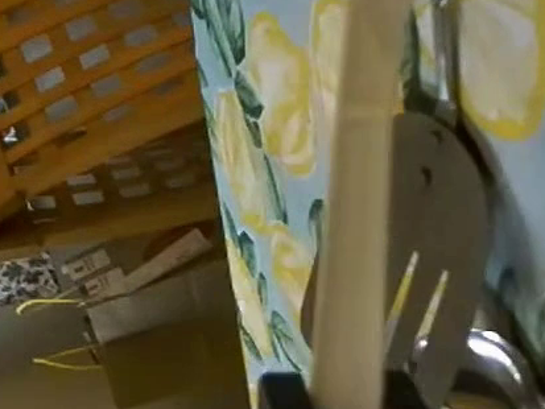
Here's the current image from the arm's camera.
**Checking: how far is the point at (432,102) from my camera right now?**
26.8 cm

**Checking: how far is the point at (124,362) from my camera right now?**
144.8 cm

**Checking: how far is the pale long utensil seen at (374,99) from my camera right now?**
16.1 cm

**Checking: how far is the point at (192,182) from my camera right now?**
118.0 cm

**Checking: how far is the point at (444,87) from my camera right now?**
26.0 cm

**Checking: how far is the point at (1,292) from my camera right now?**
165.5 cm

